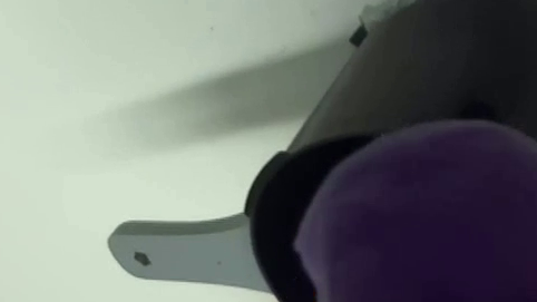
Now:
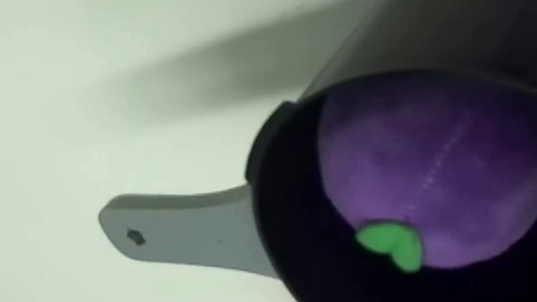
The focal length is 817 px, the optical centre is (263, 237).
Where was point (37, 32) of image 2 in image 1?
[41, 72]
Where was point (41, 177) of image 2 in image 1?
[43, 200]
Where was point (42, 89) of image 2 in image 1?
[46, 122]
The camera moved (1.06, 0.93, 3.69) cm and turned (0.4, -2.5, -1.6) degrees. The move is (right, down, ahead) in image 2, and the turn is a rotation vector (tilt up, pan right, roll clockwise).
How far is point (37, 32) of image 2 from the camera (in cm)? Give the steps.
Match in image 1: (41, 72)
Lens distortion: small
With the camera's turn undone = (41, 72) rotated by (-0.4, 2.5, 1.6) degrees = (84, 74)
Disparity in x = 84 − 37 = 47 px
Pixels from centre = 84 − 263 = -179 px
Depth = (focal length × move right − pixels from centre × move ahead) ÷ disparity = (817 × 1.06 − (-179) × 3.69) ÷ 47 = (866.02 − (-660.51)) ÷ 47 = 1526.53 ÷ 47 = 32.5 cm
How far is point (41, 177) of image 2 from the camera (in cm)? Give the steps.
Match in image 1: (43, 200)
Lens distortion: small
With the camera's turn undone = (43, 200) rotated by (-0.4, 2.5, 1.6) degrees = (82, 201)
Disparity in x = 82 − 41 = 41 px
Pixels from centre = 82 − 263 = -181 px
Depth = (focal length × move right − pixels from centre × move ahead) ÷ disparity = (817 × 1.06 − (-181) × 3.69) ÷ 41 = (866.02 − (-667.89)) ÷ 41 = 1533.91 ÷ 41 = 37.4 cm
